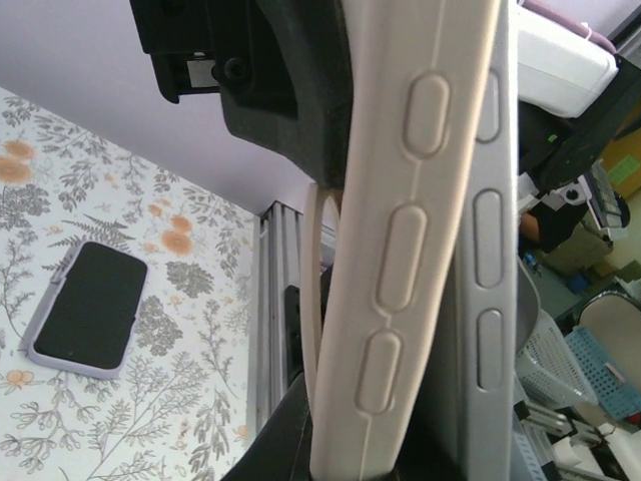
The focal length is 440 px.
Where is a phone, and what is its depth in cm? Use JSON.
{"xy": [86, 315], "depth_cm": 39.9}
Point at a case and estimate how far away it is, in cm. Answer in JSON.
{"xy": [42, 360], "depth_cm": 35.4}
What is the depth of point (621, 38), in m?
0.667
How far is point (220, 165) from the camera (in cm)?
73.3
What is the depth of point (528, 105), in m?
0.388
